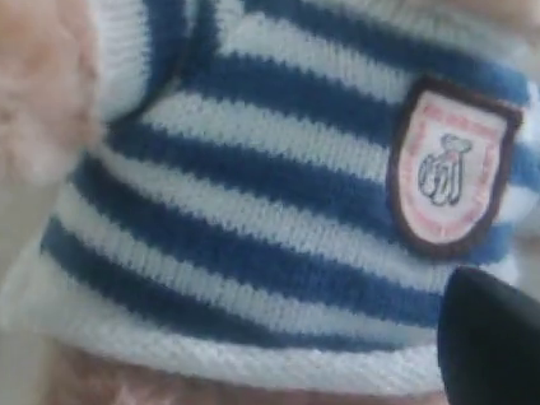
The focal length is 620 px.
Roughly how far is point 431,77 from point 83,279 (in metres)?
0.081

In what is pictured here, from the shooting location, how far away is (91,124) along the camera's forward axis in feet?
0.355

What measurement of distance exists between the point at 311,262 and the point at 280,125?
2.8 centimetres

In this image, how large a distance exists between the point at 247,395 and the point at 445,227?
55mm

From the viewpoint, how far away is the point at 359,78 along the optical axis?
0.409 ft

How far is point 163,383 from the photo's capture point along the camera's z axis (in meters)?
0.125

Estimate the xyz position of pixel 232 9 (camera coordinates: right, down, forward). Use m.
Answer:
(-0.007, -0.037, 0.119)

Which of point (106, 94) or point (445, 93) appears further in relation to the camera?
point (445, 93)

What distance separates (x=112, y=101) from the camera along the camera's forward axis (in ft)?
0.359

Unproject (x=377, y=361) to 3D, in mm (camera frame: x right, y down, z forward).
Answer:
(22, 33, 137)

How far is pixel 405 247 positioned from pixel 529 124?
4.3cm

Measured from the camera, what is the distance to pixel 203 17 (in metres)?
0.117

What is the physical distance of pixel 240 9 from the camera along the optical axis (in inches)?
4.68

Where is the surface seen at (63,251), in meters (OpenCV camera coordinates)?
(-0.043, 0.010, 0.127)

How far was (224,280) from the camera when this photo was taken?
12.0 cm

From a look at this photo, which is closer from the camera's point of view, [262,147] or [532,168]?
[262,147]

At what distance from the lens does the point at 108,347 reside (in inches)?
4.76

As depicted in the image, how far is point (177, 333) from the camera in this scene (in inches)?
4.79

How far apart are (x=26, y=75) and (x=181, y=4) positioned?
1.30 inches

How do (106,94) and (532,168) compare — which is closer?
(106,94)
